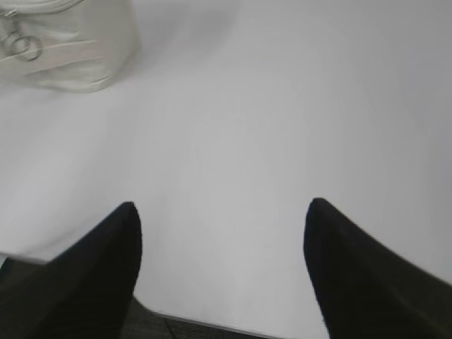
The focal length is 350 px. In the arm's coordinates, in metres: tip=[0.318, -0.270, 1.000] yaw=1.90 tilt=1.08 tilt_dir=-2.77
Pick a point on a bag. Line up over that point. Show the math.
Bag: pixel (52, 58)
Spot straight below the gripper: (241, 337)
Error right in the image ≈ -0.205 m
Error up in the image ≈ 0.287 m
Image right, in the arm's axes = (cos(yaw), sin(yaw)) = (cos(1.90), sin(1.90)) = (-0.323, 0.946)
Image up, in the arm's axes = (-sin(yaw), cos(yaw)) = (-0.946, -0.323)
Move = error right × image right + error up × image up = -0.205 × (-0.323, 0.946) + 0.287 × (-0.946, -0.323) = (-0.205, -0.287) m
Target = tip + move = (0.318, -0.270) + (-0.205, -0.287) = (0.113, -0.557) m
Length of the move = √((-0.205)² + (-0.287)²) = 0.353 m
Lined up before moving (within 0.02 m)? 0.353 ≥ 0.02, so no
